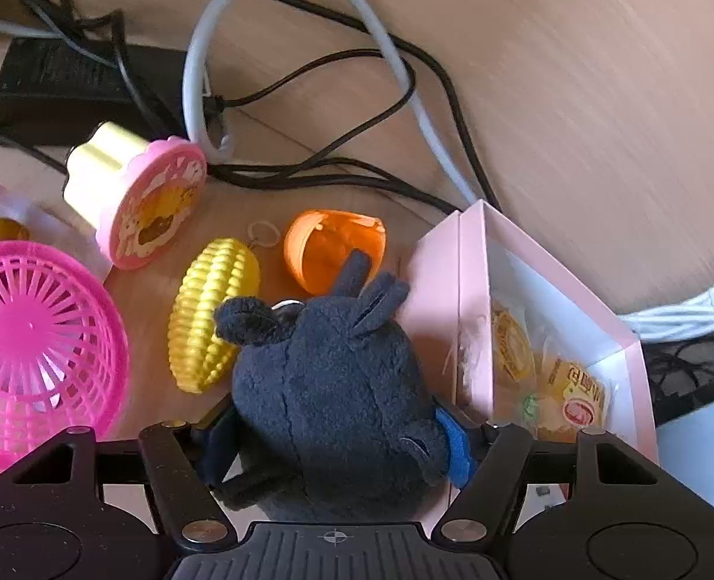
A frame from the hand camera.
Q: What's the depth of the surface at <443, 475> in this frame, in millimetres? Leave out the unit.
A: 114
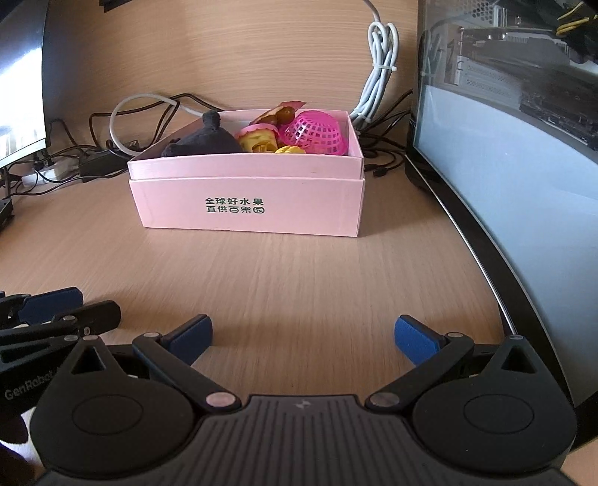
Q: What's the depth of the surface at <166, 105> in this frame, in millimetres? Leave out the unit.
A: 371
